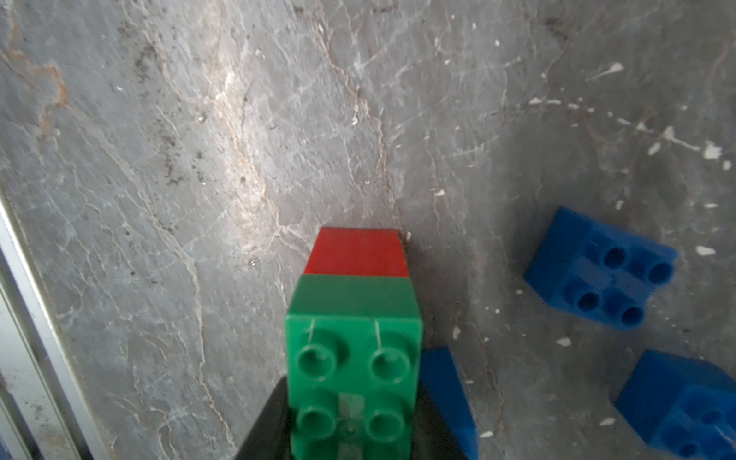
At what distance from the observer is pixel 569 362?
147mm

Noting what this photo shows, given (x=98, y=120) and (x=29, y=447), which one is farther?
(x=29, y=447)

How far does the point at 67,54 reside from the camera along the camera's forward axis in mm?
107

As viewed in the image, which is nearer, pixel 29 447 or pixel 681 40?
pixel 681 40

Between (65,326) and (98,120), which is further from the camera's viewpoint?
(65,326)

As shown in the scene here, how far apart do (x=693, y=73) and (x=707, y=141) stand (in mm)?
24

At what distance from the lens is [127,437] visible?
16.6cm

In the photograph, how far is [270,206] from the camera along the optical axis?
0.409 feet

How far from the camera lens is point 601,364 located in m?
0.147

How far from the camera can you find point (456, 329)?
0.142 m

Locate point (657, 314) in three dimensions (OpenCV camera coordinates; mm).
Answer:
(122, 33, 139)

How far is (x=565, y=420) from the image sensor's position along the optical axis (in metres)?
0.158

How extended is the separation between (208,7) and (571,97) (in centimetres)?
13.1

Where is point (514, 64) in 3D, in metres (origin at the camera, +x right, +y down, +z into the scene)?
(0.051, -0.054, 0.108)

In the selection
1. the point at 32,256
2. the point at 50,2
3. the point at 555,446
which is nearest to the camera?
the point at 50,2

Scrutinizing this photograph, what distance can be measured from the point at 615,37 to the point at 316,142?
10.7 centimetres

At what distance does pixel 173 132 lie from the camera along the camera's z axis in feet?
0.379

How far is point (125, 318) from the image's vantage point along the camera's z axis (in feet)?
0.467

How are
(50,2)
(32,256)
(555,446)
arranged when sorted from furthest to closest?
(555,446), (32,256), (50,2)

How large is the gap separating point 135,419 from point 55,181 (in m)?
0.119

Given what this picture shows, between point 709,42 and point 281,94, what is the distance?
0.145 m

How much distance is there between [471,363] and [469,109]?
4.12 inches

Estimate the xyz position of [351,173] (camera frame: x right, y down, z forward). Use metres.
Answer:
(-0.007, -0.021, 0.120)
